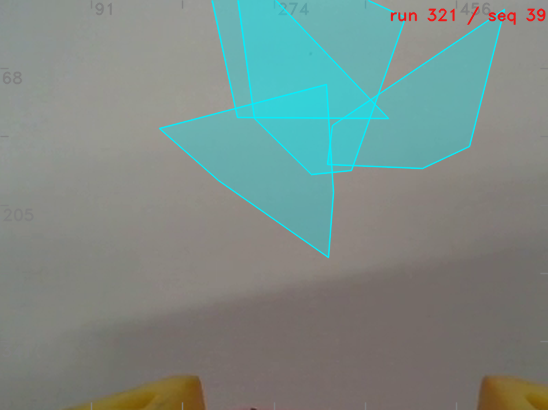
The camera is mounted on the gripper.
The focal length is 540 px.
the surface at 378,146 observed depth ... 0.211 m
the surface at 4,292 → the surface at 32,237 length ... 0.033 m
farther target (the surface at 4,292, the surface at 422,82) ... the surface at 4,292
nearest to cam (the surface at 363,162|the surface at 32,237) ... the surface at 363,162
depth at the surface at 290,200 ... 0.226 m
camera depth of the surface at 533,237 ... 0.166 m
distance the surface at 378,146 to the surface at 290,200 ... 0.044 m
